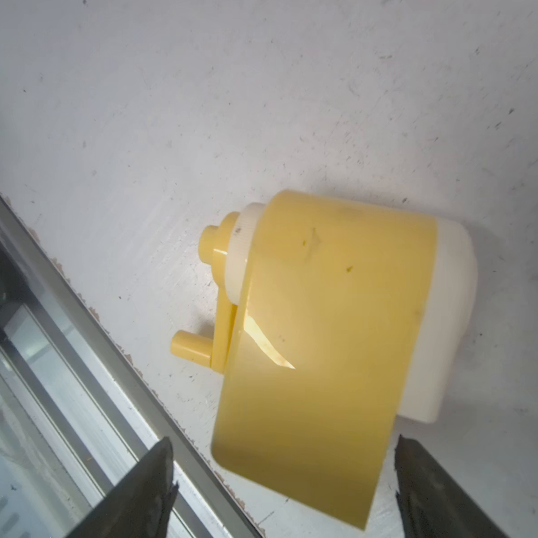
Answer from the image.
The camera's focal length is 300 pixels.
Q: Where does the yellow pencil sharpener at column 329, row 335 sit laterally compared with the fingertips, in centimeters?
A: Right by 1.3 centimeters.
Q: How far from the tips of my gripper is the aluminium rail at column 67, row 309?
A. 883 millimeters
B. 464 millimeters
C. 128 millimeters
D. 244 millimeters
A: C.
